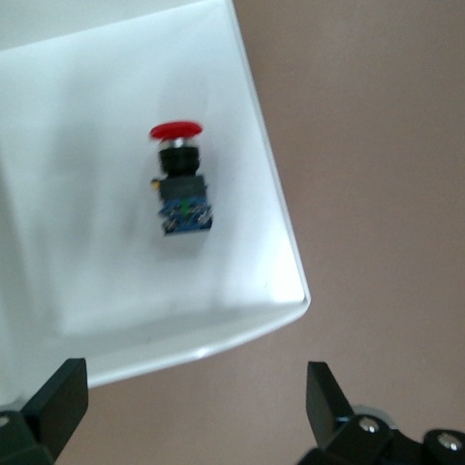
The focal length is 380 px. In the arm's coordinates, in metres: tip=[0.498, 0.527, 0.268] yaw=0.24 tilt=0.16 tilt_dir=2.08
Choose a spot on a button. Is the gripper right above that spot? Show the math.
Button: pixel (178, 178)
Spot straight below the gripper: (217, 314)
Offset right in the image ≈ -0.026 m
Offset up in the image ≈ 0.105 m
Image right, in the arm's axes = (cos(yaw), sin(yaw)) = (cos(0.24), sin(0.24)) = (0.971, 0.238)
Image up, in the arm's axes = (-sin(yaw), cos(yaw)) = (-0.238, 0.971)
Move = offset right × image right + offset up × image up = -0.026 × (0.971, 0.238) + 0.105 × (-0.238, 0.971) = (-0.050, 0.096) m
Goal = tip + move = (0.498, 0.527) + (-0.050, 0.096) = (0.448, 0.623) m
Length of the move = √((-0.050)² + 0.096²) = 0.108 m
Lined up (within 0.02 m)? 0.108 ≥ 0.02, so no
